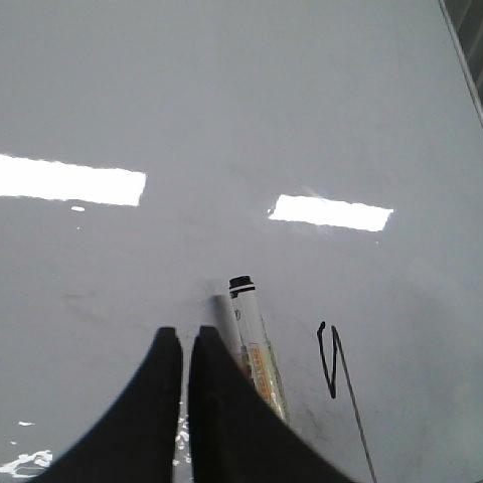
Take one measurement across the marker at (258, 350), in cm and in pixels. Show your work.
Physical span ≈ 1.9 cm
Endpoints: (242, 355), (271, 347)
Span in the image = √((271 − 242)² + (355 − 347)²) = 30 px
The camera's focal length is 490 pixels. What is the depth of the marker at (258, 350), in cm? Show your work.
Distance = focal length × physical span ÷ span in the image = 490 × 1.9 ÷ 30 = 31.0 cm
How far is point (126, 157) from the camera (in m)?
0.334
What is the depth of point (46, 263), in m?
0.285
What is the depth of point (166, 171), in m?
0.347
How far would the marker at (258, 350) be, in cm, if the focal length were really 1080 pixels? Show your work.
Distance = focal length × physical span ÷ span in the image = 1080 × 1.9 ÷ 30 = 68.4 cm
